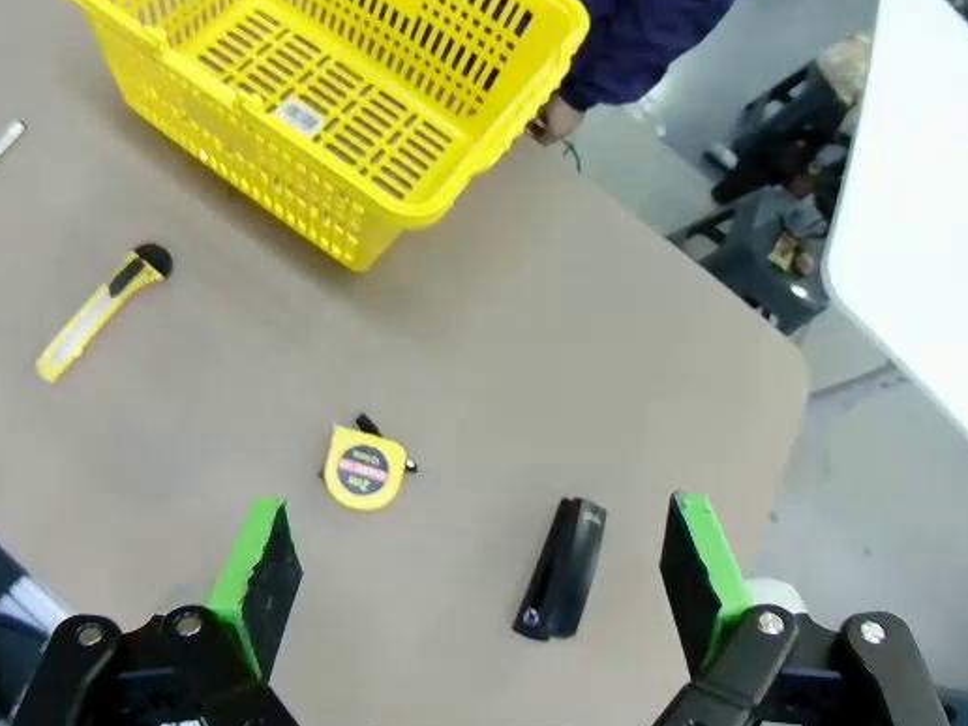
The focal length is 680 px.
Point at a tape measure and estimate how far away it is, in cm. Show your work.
Pixel: (364, 471)
Edges: (330, 440), (395, 494)
Apparent size = √((395 - 330)² + (494 - 440)²) = 85 px
True size ≈ 6.3 cm
Distance = focal length · true size / apparent size = 680 · 6.3 / 85 = 50.4 cm
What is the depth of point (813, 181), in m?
1.732
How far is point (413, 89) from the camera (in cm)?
64.0
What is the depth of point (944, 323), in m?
0.830
